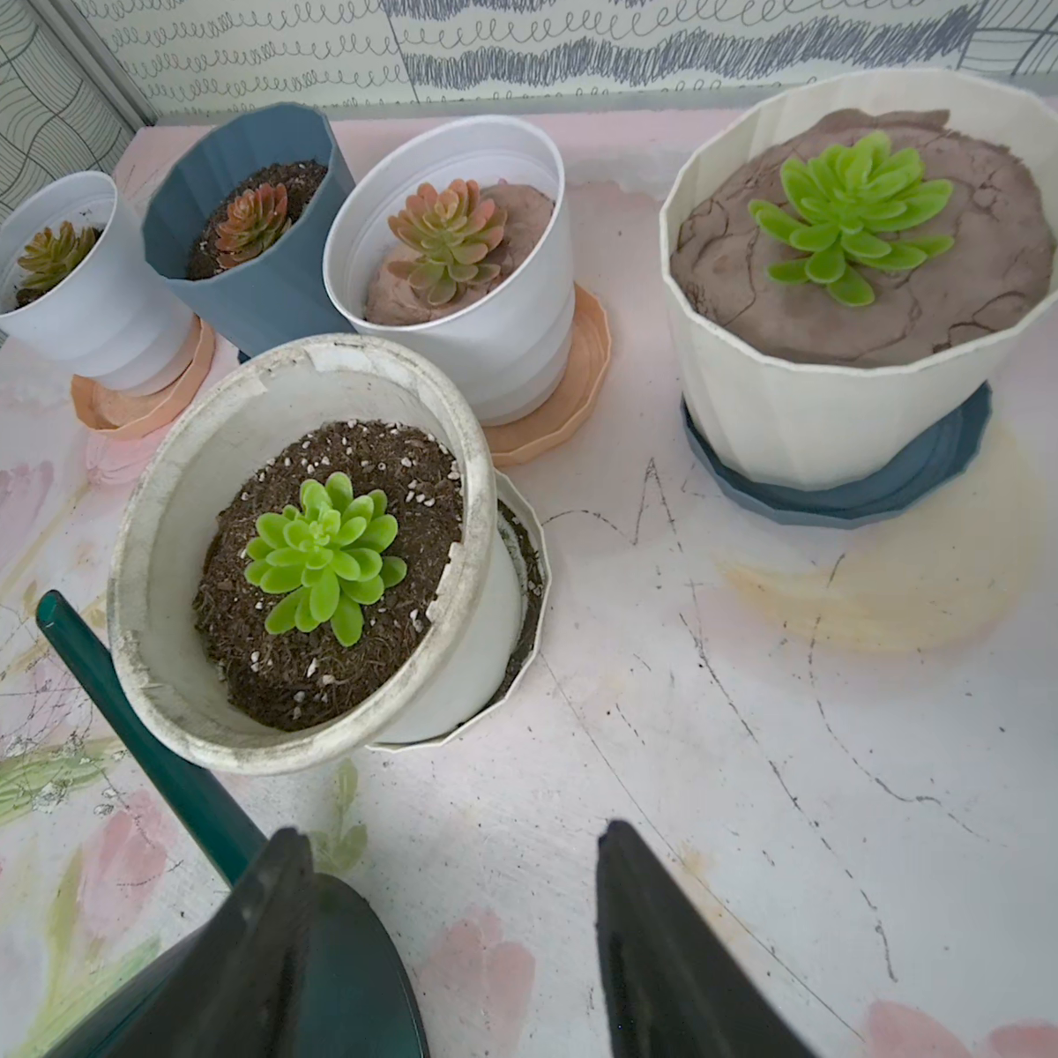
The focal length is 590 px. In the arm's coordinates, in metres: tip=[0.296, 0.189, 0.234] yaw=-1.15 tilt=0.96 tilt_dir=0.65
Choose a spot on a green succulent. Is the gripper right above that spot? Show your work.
Green succulent: at (315, 553)
Spot straight below the gripper: (586, 845)
Gap right in the image ≈ -0.082 m
Gap up in the image ≈ 0.095 m
Image right, in the arm's axes = (cos(yaw), sin(yaw)) = (cos(-1.15), sin(-1.15)) = (0.408, -0.913)
Image up, in the arm's axes = (-sin(yaw), cos(yaw)) = (0.913, 0.408)
Move = gap right × image right + gap up × image up = -0.082 × (0.408, -0.913) + 0.095 × (0.913, 0.408) = (0.053, 0.114) m
Goal = tip + move = (0.296, 0.189) + (0.053, 0.114) = (0.349, 0.303) m
Distance to move = √(0.053² + 0.114²) = 0.126 m
Lined up (within 0.02 m)? 0.126 ≥ 0.02, so no
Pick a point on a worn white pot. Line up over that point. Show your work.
Worn white pot: at (321, 380)
Spot straight below the gripper: (586, 845)
Gap right in the image ≈ -0.088 m
Gap up in the image ≈ 0.174 m
Image right, in the arm's axes = (cos(yaw), sin(yaw)) = (cos(-1.15), sin(-1.15)) = (0.408, -0.913)
Image up, in the arm's axes = (-sin(yaw), cos(yaw)) = (0.913, 0.408)
Move = gap right × image right + gap up × image up = -0.088 × (0.408, -0.913) + 0.174 × (0.913, 0.408) = (0.123, 0.151) m
Goal = tip + move = (0.296, 0.189) + (0.123, 0.151) = (0.419, 0.340) m
Distance to move = √(0.123² + 0.151²) = 0.195 m
Lined up before moving (within 0.02 m)? 0.195 ≥ 0.02, so no
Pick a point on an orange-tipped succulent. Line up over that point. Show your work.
Orange-tipped succulent: at (450, 226)
Spot straight below the gripper: (586, 845)
Gap right in the image ≈ -0.029 m
Gap up in the image ≈ 0.253 m
Image right, in the arm's axes = (cos(yaw), sin(yaw)) = (cos(-1.15), sin(-1.15)) = (0.408, -0.913)
Image up, in the arm's axes = (-sin(yaw), cos(yaw)) = (0.913, 0.408)
Move = gap right × image right + gap up × image up = -0.029 × (0.408, -0.913) + 0.253 × (0.913, 0.408) = (0.219, 0.130) m
Goal = tip + move = (0.296, 0.189) + (0.219, 0.130) = (0.515, 0.319) m
Distance to move = √(0.219² + 0.130²) = 0.255 m
Lined up before moving (within 0.02 m)? 0.255 ≥ 0.02, so no
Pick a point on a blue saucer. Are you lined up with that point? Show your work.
Blue saucer: at (932, 460)
Spot straight below the gripper: (586, 845)
Gap right in the image ≈ 0.179 m
Gap up in the image ≈ 0.154 m
Image right, in the arm's axes = (cos(yaw), sin(yaw)) = (cos(-1.15), sin(-1.15)) = (0.408, -0.913)
Image up, in the arm's axes = (-sin(yaw), cos(yaw)) = (0.913, 0.408)
Move = gap right × image right + gap up × image up = 0.179 × (0.408, -0.913) + 0.154 × (0.913, 0.408) = (0.214, -0.101) m
Goal = tip + move = (0.296, 0.189) + (0.214, -0.101) = (0.510, 0.088) m
Distance to move = √(0.214² + (-0.101)²) = 0.237 m
Lined up (within 0.02 m)? 0.237 ≥ 0.02, so no
